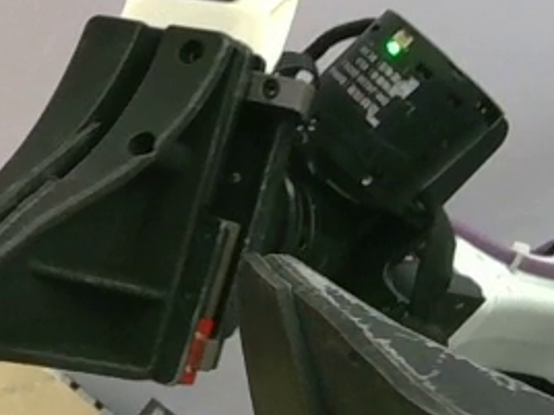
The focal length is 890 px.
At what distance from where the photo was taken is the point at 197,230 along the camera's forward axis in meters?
0.254

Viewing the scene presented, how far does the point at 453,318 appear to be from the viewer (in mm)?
403

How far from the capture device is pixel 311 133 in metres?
0.324

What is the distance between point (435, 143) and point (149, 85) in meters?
0.119

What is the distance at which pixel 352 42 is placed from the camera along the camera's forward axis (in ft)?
1.107

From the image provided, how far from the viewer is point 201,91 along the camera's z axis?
245 mm

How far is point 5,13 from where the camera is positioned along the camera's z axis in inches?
30.43

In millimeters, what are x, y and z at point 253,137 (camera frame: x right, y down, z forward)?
(-8, -21, 266)

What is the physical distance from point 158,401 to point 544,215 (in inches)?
15.19

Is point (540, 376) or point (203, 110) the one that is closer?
point (203, 110)

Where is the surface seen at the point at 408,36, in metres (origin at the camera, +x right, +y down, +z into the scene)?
(0.044, -0.061, 0.328)

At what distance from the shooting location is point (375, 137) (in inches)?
12.82

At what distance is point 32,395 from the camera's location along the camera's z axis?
0.784 m

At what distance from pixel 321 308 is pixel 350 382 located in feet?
0.052

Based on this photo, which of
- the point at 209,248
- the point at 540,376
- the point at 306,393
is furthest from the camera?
the point at 540,376

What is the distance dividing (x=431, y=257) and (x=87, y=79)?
0.160 m

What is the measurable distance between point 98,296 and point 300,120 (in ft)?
0.255

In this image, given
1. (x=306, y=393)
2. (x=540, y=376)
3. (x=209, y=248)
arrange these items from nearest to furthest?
1. (x=306, y=393)
2. (x=209, y=248)
3. (x=540, y=376)

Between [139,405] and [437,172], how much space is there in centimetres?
60.6

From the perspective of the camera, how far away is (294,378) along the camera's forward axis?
0.122m

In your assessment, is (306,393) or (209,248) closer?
(306,393)

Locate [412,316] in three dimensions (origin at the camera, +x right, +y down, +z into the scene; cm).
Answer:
(4.8, 4.1, 36.5)
